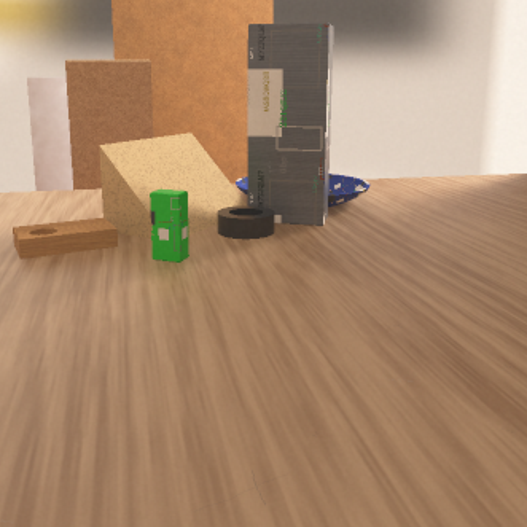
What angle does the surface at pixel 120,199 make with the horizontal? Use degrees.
90
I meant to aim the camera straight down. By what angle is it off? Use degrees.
72
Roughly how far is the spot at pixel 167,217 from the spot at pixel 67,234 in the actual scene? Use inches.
3.6
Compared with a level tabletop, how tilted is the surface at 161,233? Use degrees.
90
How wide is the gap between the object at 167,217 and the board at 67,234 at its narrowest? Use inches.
1.8
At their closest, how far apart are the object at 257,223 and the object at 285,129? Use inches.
0.4
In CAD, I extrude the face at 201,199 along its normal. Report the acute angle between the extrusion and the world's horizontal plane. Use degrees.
44
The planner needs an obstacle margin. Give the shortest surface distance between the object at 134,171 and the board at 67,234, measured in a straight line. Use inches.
0.4
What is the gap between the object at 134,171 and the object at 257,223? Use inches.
0.4
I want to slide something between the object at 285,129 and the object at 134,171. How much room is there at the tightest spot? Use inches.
0.4
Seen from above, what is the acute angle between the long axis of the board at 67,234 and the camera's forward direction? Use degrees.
61
